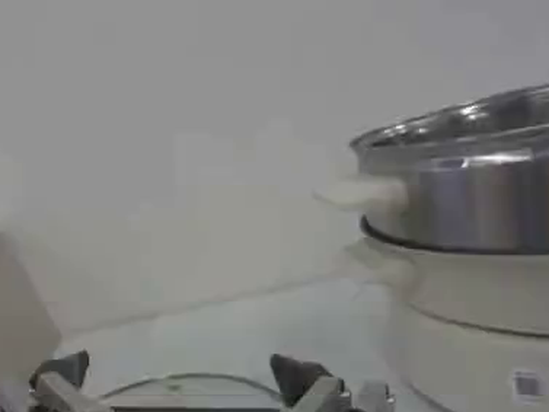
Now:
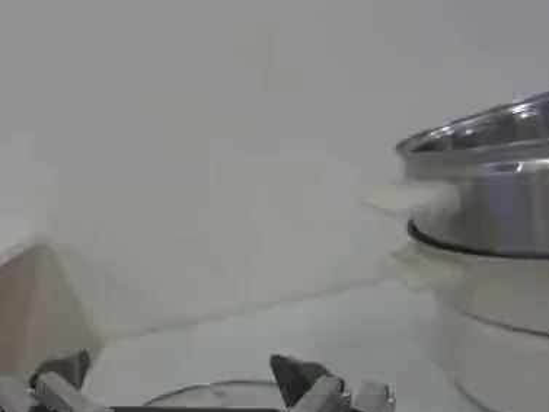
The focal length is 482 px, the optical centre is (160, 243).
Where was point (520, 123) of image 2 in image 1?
[470, 123]
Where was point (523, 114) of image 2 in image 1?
[472, 115]
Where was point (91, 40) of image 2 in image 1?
[53, 25]
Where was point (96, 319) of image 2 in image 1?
[55, 311]
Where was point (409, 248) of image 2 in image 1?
[362, 243]
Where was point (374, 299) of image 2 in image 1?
[331, 294]
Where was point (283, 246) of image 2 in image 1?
[243, 241]
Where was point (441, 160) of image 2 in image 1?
[391, 155]
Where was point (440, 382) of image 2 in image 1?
[389, 375]
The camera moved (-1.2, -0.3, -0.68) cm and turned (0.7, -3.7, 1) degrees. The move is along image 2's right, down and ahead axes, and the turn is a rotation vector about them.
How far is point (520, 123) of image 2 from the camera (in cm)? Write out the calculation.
Same point in image 1: (470, 123)
Lens distortion: small
Corrected for the turn = (470, 123) rotated by (-0.7, 3.7, -1) degrees = (513, 118)
Parallax in x = 513 - 520 = -7 px, too small to triangulate
Depth: about 46.5 cm
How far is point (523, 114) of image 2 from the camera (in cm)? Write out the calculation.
Same point in image 1: (472, 115)
Lens distortion: small
Corrected for the turn = (472, 115) rotated by (-0.7, 3.7, -1) degrees = (515, 110)
Parallax in x = 515 - 523 = -8 px, too small to triangulate
Depth: about 46.4 cm
